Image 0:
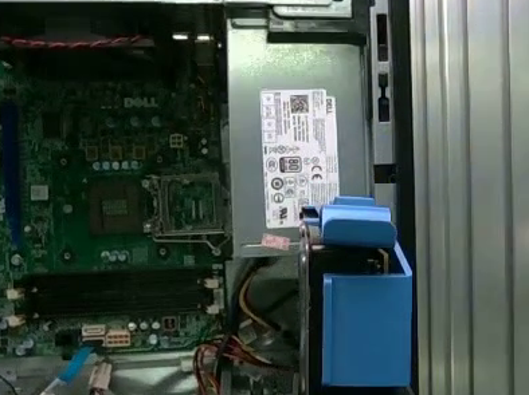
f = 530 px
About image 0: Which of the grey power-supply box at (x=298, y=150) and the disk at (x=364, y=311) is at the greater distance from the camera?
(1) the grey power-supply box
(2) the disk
1

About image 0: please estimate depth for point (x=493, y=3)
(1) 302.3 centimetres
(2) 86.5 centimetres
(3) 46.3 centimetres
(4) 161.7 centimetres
3

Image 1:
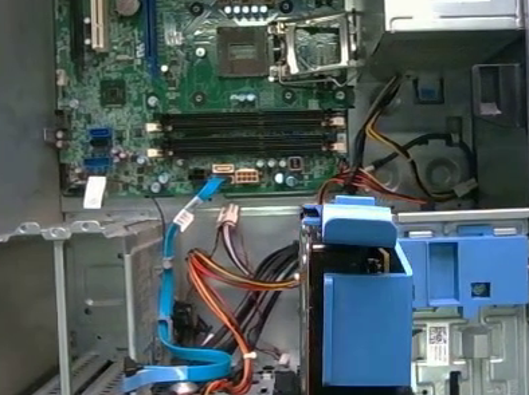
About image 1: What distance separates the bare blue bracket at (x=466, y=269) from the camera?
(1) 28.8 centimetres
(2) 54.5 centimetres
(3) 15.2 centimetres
1

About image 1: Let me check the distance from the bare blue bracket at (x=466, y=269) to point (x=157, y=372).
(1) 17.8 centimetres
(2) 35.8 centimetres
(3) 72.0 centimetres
1

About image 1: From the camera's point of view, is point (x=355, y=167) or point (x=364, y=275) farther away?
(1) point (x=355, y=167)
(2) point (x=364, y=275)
1

